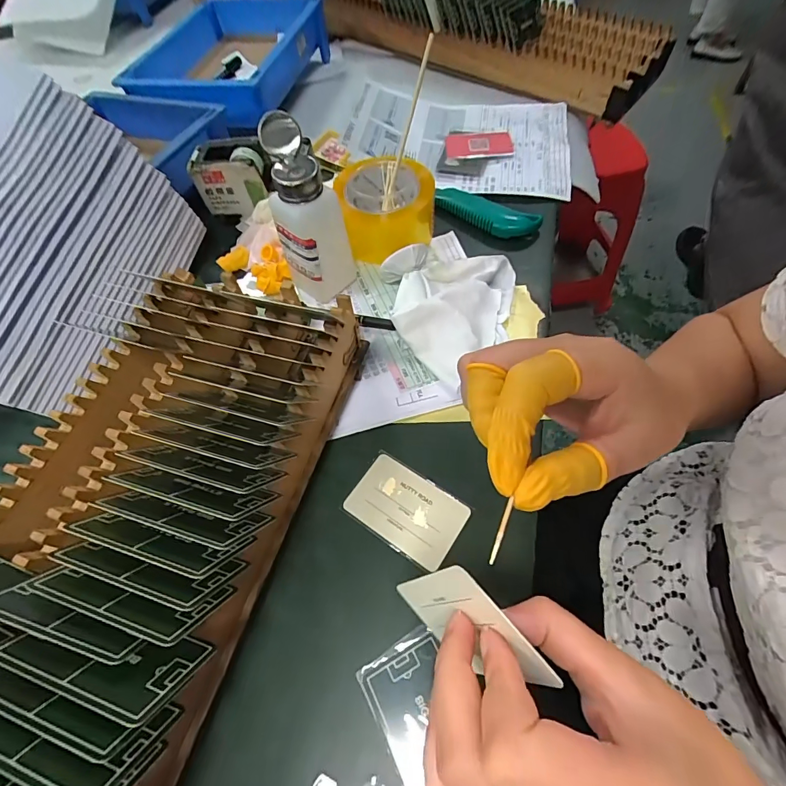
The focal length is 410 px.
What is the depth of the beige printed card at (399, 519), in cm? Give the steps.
Edges: (360, 479), (453, 543)
Actual size ≈ 8.7 cm
Size in the image = √((453 - 360)² + (543 - 479)²) = 113 px
Distance = focal length × actual size / size in the image = 410 × 8.7 / 113 = 31.6 cm
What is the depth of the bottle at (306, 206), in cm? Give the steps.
Edges: (272, 110), (333, 299)
Actual size ≈ 18.5 cm
Size in the image = √((333 - 272)² + (299 - 110)²) = 199 px
Distance = focal length × actual size / size in the image = 410 × 18.5 / 199 = 38.1 cm
